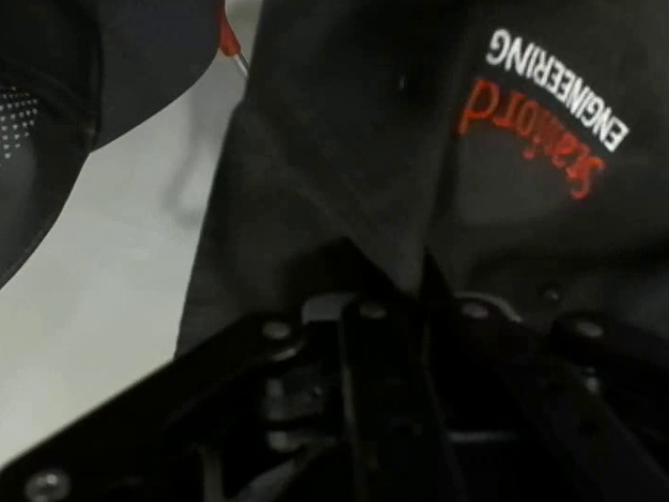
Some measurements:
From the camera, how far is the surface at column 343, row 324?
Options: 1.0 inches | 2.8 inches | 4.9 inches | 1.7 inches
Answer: 4.9 inches
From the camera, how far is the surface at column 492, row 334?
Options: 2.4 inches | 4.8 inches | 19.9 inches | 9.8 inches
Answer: 4.8 inches
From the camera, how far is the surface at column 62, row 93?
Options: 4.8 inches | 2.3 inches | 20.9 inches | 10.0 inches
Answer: 10.0 inches
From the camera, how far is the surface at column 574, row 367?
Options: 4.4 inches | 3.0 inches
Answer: 4.4 inches
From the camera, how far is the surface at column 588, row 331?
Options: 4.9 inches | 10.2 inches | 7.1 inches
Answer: 4.9 inches
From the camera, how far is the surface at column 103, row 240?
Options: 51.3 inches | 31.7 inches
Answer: 31.7 inches
